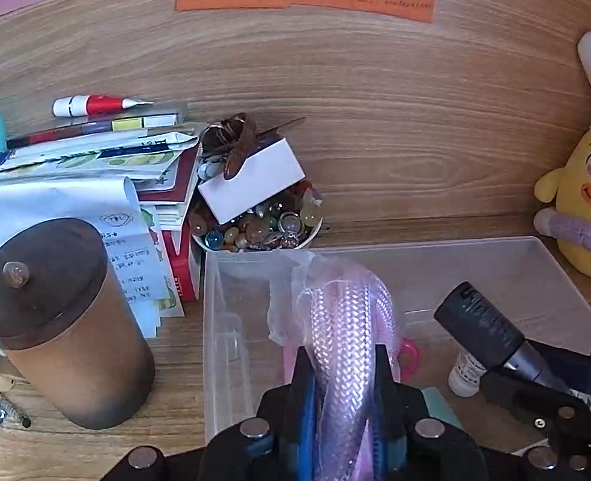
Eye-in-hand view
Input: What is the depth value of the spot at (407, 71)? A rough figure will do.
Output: 29 cm.
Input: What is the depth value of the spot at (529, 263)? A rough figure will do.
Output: 26 cm.
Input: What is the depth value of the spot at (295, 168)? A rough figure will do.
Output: 26 cm.
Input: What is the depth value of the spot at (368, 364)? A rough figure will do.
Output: 10 cm.
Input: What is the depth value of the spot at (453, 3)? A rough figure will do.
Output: 25 cm.
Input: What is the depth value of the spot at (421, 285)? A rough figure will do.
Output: 27 cm.
